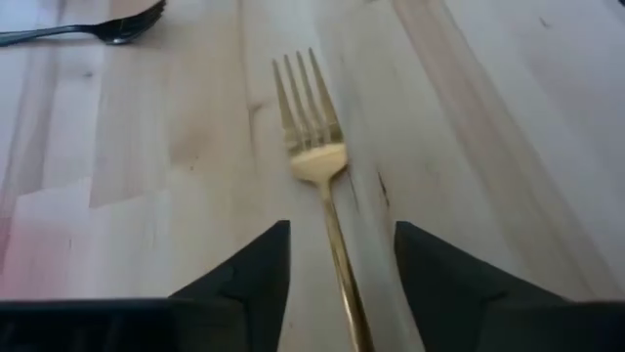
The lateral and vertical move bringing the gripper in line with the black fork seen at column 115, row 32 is 138mm to the left and 75mm up.
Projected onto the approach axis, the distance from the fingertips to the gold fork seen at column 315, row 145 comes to 44mm.
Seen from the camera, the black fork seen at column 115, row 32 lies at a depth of 200mm.
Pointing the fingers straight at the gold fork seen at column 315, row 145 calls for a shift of 10mm to the left and 21mm up.
